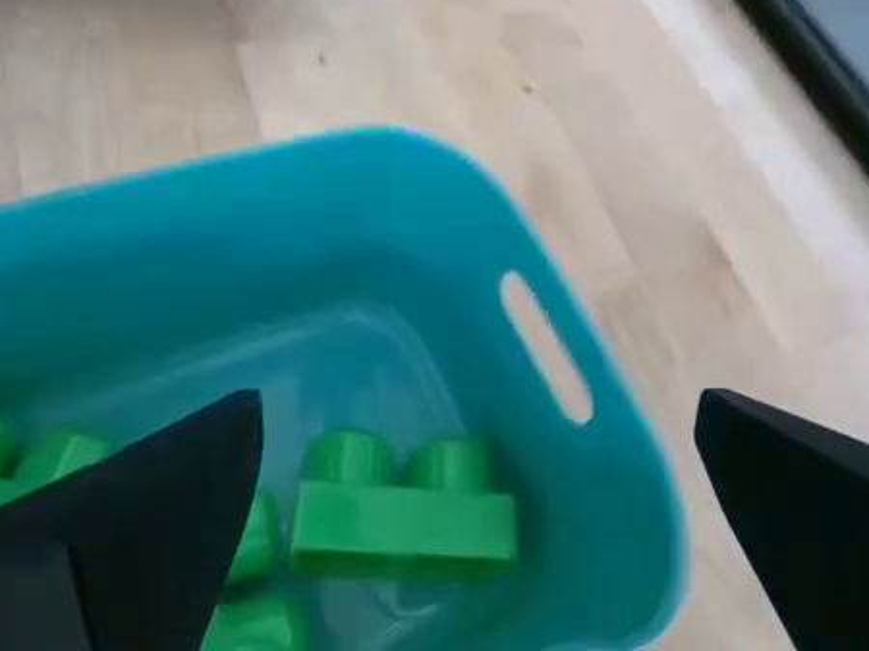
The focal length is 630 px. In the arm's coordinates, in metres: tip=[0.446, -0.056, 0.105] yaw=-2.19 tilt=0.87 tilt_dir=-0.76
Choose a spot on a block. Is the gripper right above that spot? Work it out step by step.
Block: at (423, 528)
Going straight down, the gripper lands at: (412, 504)
Offset right in the image ≈ 0.003 m
Offset up in the image ≈ -0.006 m
Image right, in the arm's axes = (cos(yaw), sin(yaw)) = (cos(-2.19), sin(-2.19)) = (-0.580, -0.814)
Image up, in the arm's axes = (-sin(yaw), cos(yaw)) = (0.814, -0.580)
Move = offset right · image right + offset up · image up = 0.003 · (-0.580, -0.814) + (-0.006) · (0.814, -0.580) = (-0.007, 0.001) m
Goal = tip + move = (0.446, -0.056) + (-0.007, 0.001) = (0.439, -0.055) m
Distance to move = √((-0.007)² + 0.001²) = 0.007 m
Lined up (within 0.02 m)? 0.007 < 0.02, so yes
